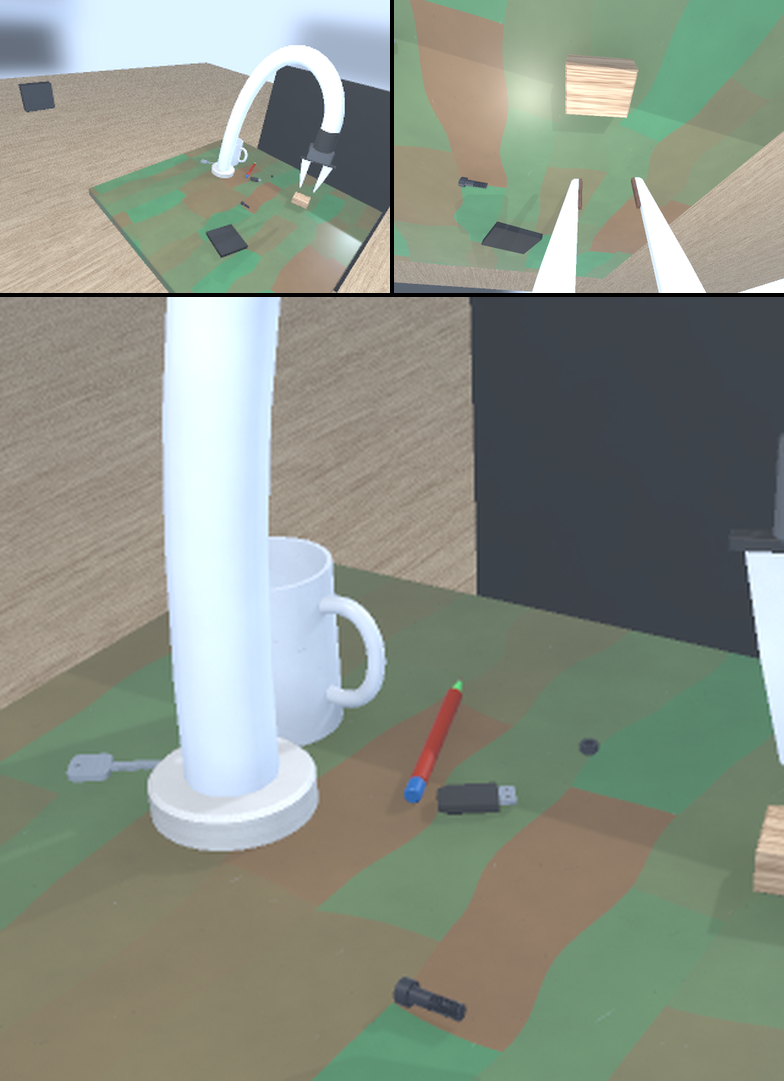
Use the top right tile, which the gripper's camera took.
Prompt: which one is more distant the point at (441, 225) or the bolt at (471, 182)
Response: point at (441, 225)

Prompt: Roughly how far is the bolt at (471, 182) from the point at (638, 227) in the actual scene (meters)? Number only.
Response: 0.278

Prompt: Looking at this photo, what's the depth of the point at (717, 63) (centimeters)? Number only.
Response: 16.4

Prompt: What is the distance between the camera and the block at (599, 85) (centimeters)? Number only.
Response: 14.9

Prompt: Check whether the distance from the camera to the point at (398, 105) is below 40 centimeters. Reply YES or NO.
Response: YES

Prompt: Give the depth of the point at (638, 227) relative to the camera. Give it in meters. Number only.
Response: 0.353

